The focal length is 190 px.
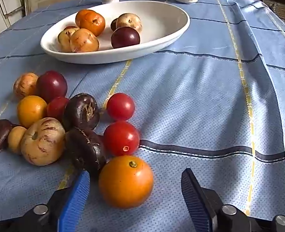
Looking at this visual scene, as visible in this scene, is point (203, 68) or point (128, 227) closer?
point (128, 227)

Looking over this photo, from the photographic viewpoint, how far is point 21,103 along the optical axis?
175 millimetres

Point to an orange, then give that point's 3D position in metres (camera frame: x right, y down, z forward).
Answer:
[125,180], at (-0.010, 0.039, 0.112)

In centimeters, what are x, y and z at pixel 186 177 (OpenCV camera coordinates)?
(2.6, 3.5, 10.5)

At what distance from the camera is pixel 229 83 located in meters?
0.215

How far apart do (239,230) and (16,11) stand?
1.855 metres

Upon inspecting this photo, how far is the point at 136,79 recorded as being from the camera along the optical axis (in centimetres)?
23.1

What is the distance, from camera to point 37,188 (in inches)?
5.47

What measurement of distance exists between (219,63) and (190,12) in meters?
0.232

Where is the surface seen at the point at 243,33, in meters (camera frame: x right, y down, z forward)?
(0.190, -0.154, 0.300)

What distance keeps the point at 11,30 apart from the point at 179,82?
1.942 ft

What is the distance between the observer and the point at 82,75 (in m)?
0.247

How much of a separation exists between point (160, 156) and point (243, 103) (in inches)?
4.35

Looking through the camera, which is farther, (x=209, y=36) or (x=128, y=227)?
(x=209, y=36)

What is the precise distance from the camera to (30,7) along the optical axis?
3.977 feet

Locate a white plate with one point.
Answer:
[175,26]

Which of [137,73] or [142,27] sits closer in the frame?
[137,73]

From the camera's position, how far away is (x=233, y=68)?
0.236m

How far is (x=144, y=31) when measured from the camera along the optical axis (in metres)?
0.322
